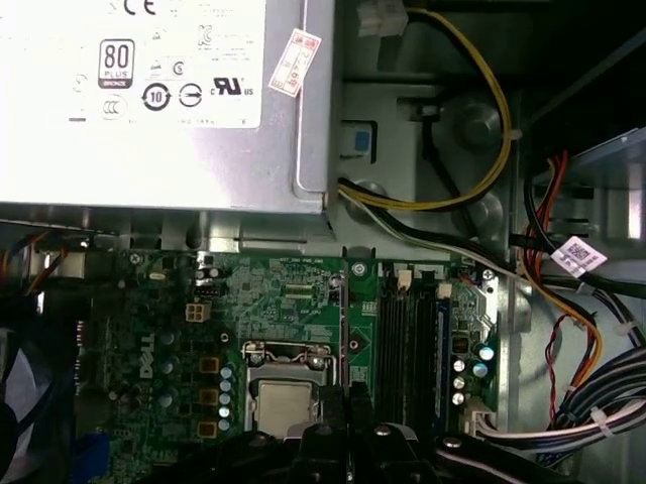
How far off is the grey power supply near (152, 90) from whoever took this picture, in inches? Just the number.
3.7
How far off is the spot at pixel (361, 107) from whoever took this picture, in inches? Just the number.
9.6
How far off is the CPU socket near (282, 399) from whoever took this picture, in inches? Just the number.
8.8
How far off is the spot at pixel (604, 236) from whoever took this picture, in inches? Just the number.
9.0
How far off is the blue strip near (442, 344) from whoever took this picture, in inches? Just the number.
8.3
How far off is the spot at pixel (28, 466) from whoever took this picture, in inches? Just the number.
6.8
